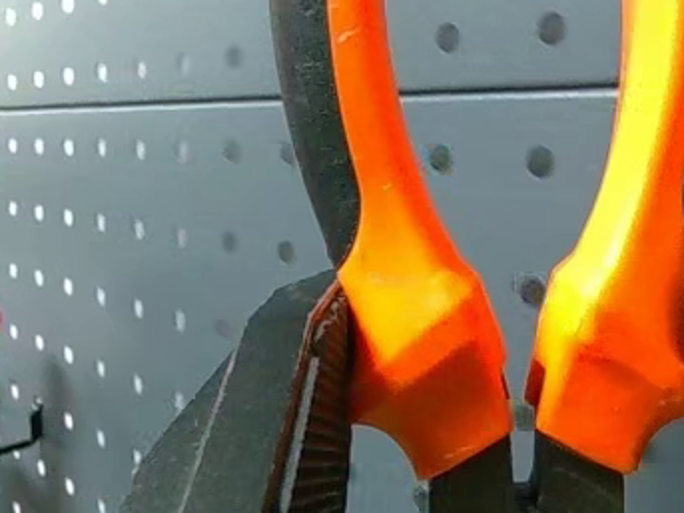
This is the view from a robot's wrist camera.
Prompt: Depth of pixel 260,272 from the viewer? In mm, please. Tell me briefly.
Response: 215 mm from the camera.

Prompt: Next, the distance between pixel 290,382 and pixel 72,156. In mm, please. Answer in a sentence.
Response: That's roughly 247 mm.

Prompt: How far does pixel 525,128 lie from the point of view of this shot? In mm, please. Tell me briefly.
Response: Maybe 148 mm.

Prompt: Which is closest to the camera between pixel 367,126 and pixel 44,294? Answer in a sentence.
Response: Pretty sure it's pixel 367,126.

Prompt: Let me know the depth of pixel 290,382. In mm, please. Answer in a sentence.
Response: It's 72 mm away.

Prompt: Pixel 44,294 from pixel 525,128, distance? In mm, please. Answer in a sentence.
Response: My estimate is 233 mm.

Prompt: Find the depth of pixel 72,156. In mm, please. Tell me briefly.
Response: 296 mm from the camera.

